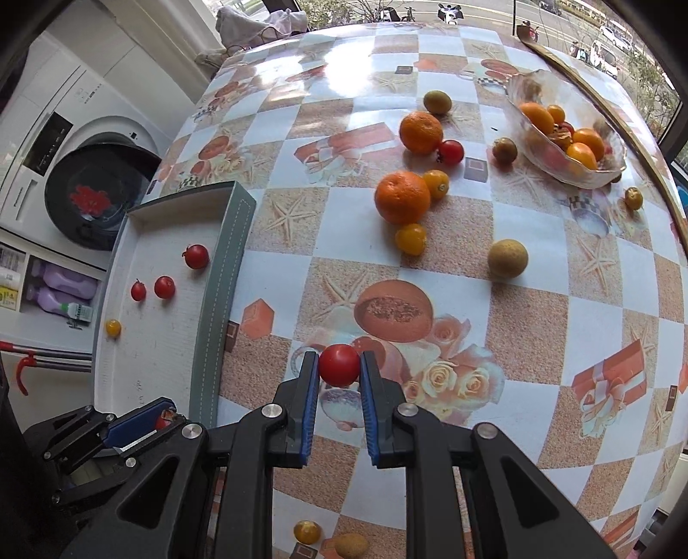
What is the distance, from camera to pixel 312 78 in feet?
0.85

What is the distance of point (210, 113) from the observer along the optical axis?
0.31 m

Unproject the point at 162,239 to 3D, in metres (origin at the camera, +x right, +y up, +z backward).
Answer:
(-0.205, 0.063, -0.257)

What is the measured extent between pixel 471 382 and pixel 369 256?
4.35 inches

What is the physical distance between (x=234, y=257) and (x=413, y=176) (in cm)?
15.1

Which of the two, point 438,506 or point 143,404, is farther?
point 143,404

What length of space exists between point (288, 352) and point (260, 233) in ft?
0.34

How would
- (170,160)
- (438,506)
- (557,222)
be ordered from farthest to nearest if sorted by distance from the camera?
(170,160) > (557,222) > (438,506)

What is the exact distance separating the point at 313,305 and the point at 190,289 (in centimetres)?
12.7

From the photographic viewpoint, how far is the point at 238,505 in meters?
0.04

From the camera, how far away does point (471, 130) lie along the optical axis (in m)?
0.18

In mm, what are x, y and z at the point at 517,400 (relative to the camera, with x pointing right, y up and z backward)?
(117, -69, -133)

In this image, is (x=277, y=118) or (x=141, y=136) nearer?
(x=277, y=118)

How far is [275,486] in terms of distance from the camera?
163mm

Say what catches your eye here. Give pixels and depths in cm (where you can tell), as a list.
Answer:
- dull tan round fruit (508,257): 13.6 cm
- yellow tomato (306,531)
- plain round red cherry tomato (339,366): 11.2 cm
- round table (537,326): 13.9 cm
- scalloped clear glass bowl (602,176)

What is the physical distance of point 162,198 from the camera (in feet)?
0.76

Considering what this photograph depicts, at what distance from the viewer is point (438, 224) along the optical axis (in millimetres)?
175

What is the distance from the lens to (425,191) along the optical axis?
15.6 centimetres
